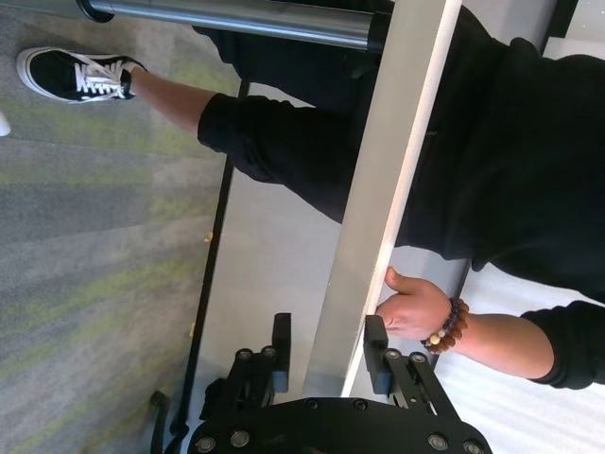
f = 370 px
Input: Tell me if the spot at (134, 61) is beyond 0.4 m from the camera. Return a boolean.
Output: true
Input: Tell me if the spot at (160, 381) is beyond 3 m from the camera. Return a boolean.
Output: false
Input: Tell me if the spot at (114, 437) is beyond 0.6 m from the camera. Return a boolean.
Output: true
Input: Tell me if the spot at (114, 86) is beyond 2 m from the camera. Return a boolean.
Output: false
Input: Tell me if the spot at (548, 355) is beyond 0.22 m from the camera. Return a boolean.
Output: true
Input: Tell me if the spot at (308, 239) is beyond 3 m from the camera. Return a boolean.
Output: false
